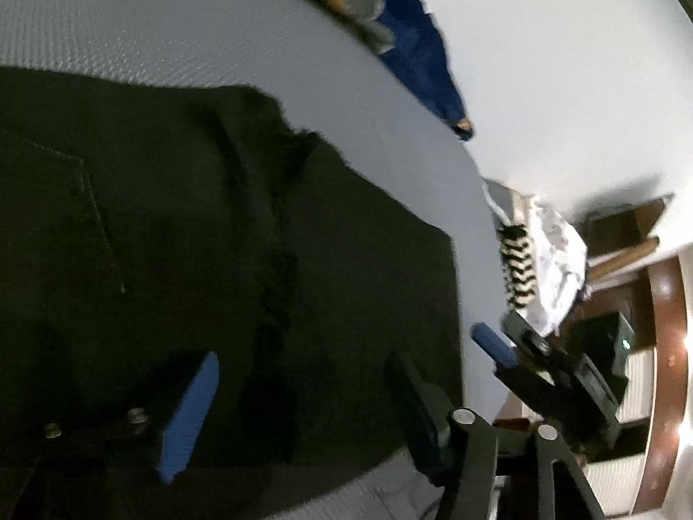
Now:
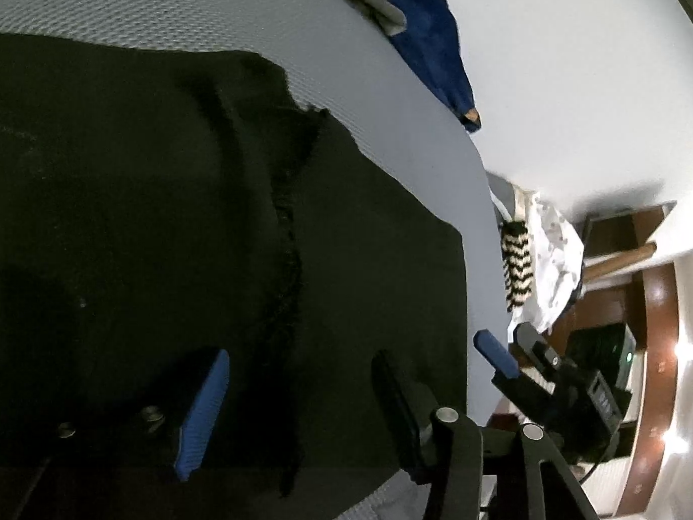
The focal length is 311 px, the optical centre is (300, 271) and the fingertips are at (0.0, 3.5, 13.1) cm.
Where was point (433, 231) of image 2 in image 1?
[425, 237]
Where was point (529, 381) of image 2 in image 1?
[528, 371]
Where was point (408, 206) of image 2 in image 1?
[399, 215]
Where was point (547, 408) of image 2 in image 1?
[544, 395]
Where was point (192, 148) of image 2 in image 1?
[198, 173]
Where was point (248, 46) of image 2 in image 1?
[247, 78]
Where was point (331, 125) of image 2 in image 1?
[322, 144]
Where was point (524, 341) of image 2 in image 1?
[513, 330]
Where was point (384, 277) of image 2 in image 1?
[379, 277]
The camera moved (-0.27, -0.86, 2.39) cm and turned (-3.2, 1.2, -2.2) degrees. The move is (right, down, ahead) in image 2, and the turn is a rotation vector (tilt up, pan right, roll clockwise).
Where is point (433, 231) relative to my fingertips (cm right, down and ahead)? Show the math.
Same point in image 1: (425, 237)
Lens distortion: too large to triangulate
Estimated depth ≈ 27.6 cm
Right of the camera ≈ 12.8 cm
Down from the camera ≈ -3.8 cm
From the fingertips = (right, down, depth) - fingertips = (12.8, -3.8, 27.6) - (0.0, 3.5, 13.1) = (12.8, -7.3, 14.5) cm
Between the fingers? no
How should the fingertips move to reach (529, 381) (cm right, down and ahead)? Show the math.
Same point in image 1: (528, 371)
Lens distortion: too large to triangulate
Estimated depth ≈ 21.4 cm
Right of the camera ≈ 21.0 cm
Down from the camera ≈ 10.1 cm
From the fingertips = (right, down, depth) - fingertips = (21.0, 10.1, 21.4) - (0.0, 3.5, 13.1) = (21.0, 6.6, 8.3) cm
Between the fingers? no
